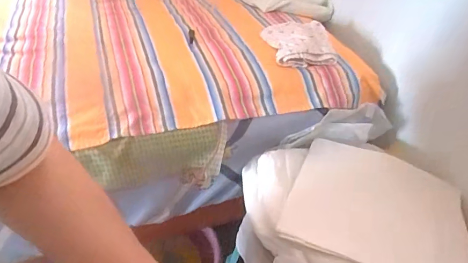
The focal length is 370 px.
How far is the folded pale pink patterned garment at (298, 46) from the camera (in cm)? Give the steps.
Endpoints: (260, 36), (328, 33)
Real size ≈ 14.2 cm
Size in pixels = √((328 − 260)² + (36 − 33)²) = 68 px
Distance = focal length × real size ÷ size in pixels = 370 × 14.2 ÷ 68 = 77.3 cm
